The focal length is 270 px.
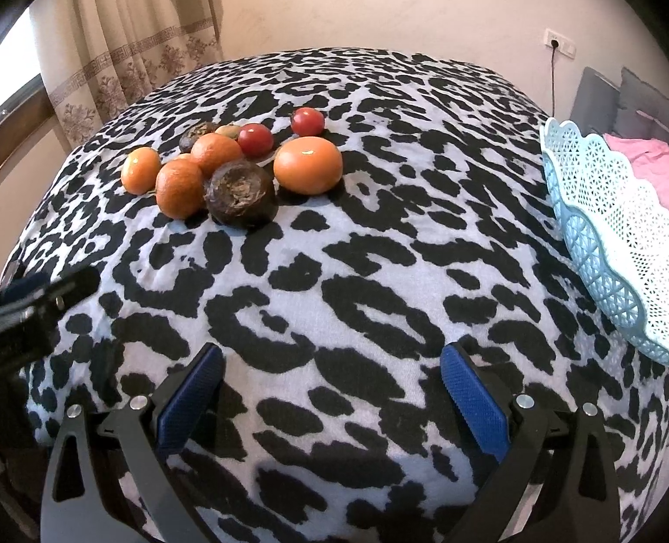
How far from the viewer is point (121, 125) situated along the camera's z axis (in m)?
0.270

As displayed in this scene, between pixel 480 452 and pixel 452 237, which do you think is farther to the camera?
pixel 452 237

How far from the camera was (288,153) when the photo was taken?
0.145m

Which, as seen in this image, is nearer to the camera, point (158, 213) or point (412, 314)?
point (412, 314)

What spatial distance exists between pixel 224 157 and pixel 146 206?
0.265 feet

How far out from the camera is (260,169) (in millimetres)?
146

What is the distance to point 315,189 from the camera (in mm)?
151

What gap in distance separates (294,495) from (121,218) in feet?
0.736

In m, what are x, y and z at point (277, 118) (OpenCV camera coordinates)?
(-0.053, -0.146, 0.221)

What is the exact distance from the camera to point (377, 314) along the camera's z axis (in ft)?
0.392

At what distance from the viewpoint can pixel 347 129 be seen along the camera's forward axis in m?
0.202

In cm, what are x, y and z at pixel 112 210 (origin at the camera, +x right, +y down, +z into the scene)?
(-19.6, -5.5, 17.2)

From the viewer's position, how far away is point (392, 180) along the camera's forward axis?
0.541ft

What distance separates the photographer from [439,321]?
0.116 metres

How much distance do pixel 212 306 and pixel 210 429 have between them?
6.1 cm

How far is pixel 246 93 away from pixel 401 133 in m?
0.194

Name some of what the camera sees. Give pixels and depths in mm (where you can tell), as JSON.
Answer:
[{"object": "tabletop", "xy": [376, 256], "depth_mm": 136}, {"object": "larger orange", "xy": [308, 165], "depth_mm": 142}, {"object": "dark brown wrinkled fruit", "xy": [241, 194], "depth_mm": 139}, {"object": "pale blue lattice basket", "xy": [602, 247]}, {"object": "small tan fruit", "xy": [228, 130]}]

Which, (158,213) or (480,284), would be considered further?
(158,213)
